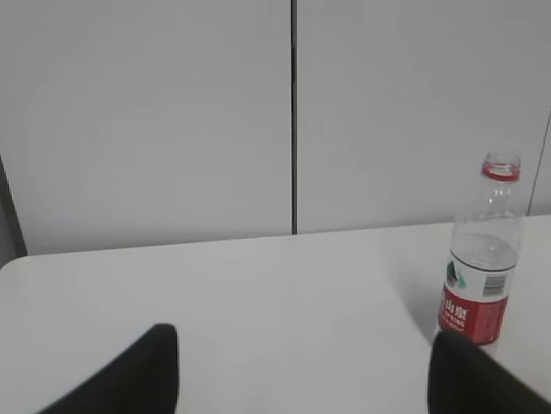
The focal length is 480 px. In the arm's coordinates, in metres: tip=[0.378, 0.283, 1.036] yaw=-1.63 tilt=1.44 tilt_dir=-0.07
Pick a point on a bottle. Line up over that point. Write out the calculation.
Bottle: at (482, 261)
Going straight down, the gripper lands: below the picture
Gap right in the picture: about 0.159 m
Gap up in the picture: about 0.260 m
Picture right, in the arm's axes = (cos(yaw), sin(yaw)) = (cos(-1.63), sin(-1.63)) = (-0.059, -0.998)
Picture up, in the arm's axes = (-sin(yaw), cos(yaw)) = (0.998, -0.059)
Move = gap right * picture right + gap up * picture up = 0.159 * (-0.059, -0.998) + 0.260 * (0.998, -0.059) = (0.250, -0.174) m
New position = tip + move = (0.378, 0.283) + (0.250, -0.174) = (0.628, 0.109) m
Distance to move = sqrt(0.250^2 + (-0.174)^2) = 0.305 m
Lined up to begin with (within 0.02 m)? 0.305 >= 0.02, so no
